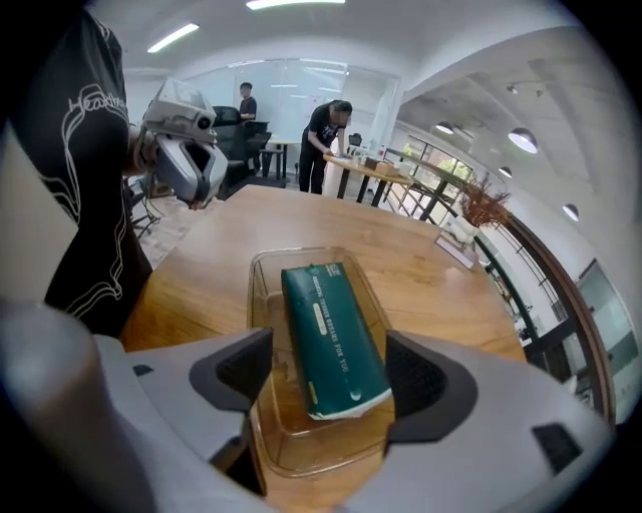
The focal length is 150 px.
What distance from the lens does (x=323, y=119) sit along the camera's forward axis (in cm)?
126.2

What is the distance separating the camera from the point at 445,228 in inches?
21.69

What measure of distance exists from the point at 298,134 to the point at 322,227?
10.800ft

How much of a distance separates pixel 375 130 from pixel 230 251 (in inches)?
142.80

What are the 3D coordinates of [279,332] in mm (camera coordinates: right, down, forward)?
(-65, 117, 213)

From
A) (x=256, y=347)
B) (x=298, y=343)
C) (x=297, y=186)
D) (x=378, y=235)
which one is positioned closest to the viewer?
(x=256, y=347)

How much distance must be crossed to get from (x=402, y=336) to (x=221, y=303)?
0.892 feet

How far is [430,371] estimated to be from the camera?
43 mm

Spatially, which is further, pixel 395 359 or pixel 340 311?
pixel 340 311

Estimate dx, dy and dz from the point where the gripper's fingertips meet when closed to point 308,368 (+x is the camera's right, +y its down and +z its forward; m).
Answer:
(-0.005, 0.047, 0.010)

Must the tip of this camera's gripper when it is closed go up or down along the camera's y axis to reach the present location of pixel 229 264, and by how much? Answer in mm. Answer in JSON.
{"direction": "up", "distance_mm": 36}

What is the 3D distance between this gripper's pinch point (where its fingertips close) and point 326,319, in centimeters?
4.5

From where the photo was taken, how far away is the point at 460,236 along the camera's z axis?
0.48 m

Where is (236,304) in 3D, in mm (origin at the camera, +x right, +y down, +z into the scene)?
(-147, 83, 234)

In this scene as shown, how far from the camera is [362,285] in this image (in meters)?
0.18

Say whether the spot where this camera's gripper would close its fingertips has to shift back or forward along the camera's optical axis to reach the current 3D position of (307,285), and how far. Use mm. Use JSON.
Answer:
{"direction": "forward", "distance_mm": 70}

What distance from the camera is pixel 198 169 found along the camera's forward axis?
107 millimetres

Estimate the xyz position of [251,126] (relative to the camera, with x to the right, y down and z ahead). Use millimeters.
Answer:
(-752, -1378, 1239)

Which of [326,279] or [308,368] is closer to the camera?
[308,368]

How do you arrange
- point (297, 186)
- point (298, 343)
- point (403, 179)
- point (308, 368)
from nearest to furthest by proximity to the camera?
point (308, 368) → point (298, 343) → point (403, 179) → point (297, 186)

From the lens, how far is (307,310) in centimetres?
15.5

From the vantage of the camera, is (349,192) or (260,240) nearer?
(260,240)

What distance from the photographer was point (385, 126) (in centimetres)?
226.5

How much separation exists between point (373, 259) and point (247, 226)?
0.34 metres

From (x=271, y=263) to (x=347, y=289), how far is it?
106 millimetres

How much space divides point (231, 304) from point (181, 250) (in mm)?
206

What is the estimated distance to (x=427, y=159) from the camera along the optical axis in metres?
3.96
